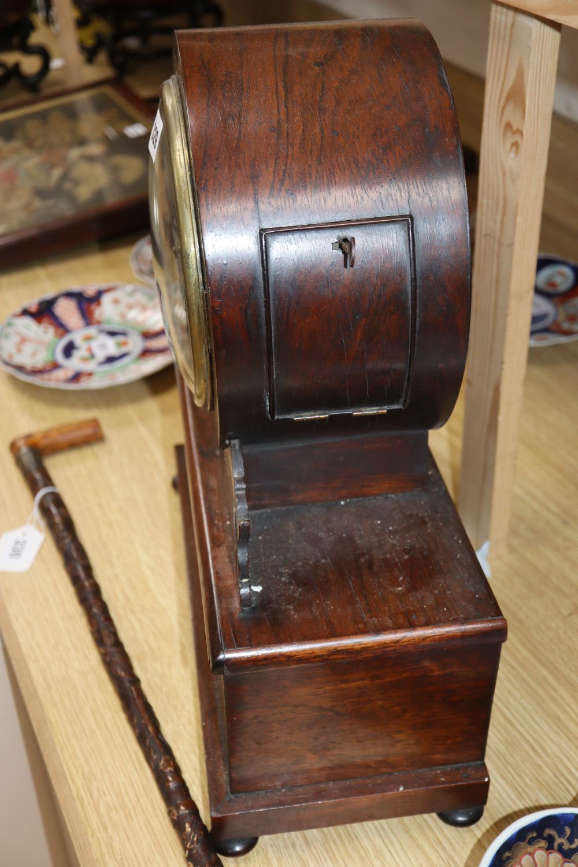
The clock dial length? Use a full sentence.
Lengthwise, the clock dial comes in at around 16.8 cm.
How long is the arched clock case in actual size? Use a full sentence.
In the real world, the longest dimension of the arched clock case is about 40.4 cm.
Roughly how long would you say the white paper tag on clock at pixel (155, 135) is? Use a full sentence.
The length of the white paper tag on clock at pixel (155, 135) is about 2.7 cm.
